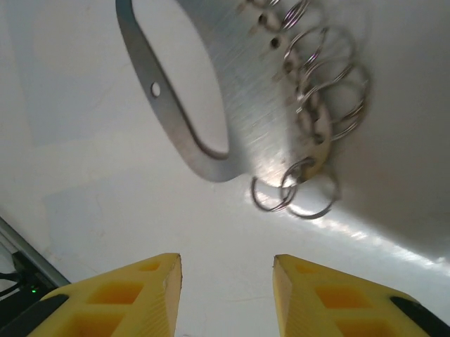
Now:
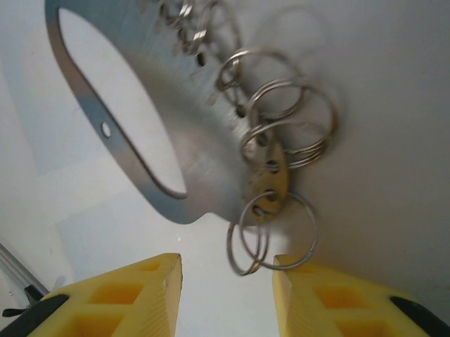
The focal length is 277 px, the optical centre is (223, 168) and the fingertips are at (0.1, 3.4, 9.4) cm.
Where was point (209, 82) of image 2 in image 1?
[277, 63]
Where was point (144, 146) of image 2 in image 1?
[191, 106]
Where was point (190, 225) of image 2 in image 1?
[223, 183]
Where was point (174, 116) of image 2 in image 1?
[234, 86]
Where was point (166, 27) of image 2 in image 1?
[249, 8]
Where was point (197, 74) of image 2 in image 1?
[268, 54]
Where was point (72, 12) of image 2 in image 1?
out of view
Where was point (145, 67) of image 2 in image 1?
[217, 40]
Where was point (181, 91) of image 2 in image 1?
[247, 66]
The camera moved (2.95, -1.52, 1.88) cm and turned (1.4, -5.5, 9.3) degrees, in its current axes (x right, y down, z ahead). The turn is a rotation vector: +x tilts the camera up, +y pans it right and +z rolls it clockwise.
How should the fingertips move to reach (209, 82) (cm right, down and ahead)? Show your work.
Same point in image 1: (277, 63)
Lens distortion: small
With the camera's turn undone = (277, 63) rotated by (-1.4, 5.5, -9.3) degrees = (287, 59)
Shift in x = 287 - 209 = 78 px
Pixels from centre = 287 - 223 = 64 px
Depth = (focal length * move right - pixels from centre * move ahead) / shift = (277 * 2.95 - 64 * 1.88) / 78 = (817.15 - 120.32) / 78 = 696.83 / 78 = 8.9 cm
Right of the camera = (x - centre x) * depth / focal length = (209 - 223) * 8.9 / 277 = -0.4 cm
Down from the camera = (y - centre y) * depth / focal length = (82 - 168) * 8.9 / 277 = -2.8 cm
Offset = (right, down, depth) - fingertips = (-0.4, -2.8, 8.9) - (0.1, 3.4, 9.4) = (-0.5, -6.2, -0.5) cm
Between the fingers? no
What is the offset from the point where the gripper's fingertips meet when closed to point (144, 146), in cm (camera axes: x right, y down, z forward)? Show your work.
Same point in image 1: (191, 106)
Lens distortion: small
With the camera's turn undone = (191, 106) rotated by (-1.4, 5.5, -9.3) degrees = (209, 117)
Shift in x = 209 - 144 = 65 px
Pixels from centre = 209 - 223 = -14 px
Depth = (focal length * move right - pixels from centre * move ahead) / shift = (277 * 2.95 - (-14) * 1.88) / 65 = (817.15 - (-26.32)) / 65 = 843.47 / 65 = 13.0 cm
Right of the camera = (x - centre x) * depth / focal length = (144 - 223) * 13.0 / 277 = -3.7 cm
Down from the camera = (y - centre y) * depth / focal length = (146 - 168) * 13.0 / 277 = -1.0 cm
Offset = (right, down, depth) - fingertips = (-3.7, -1.0, 13.0) - (0.1, 3.4, 9.4) = (-3.8, -4.4, 3.6) cm
Between the fingers? no
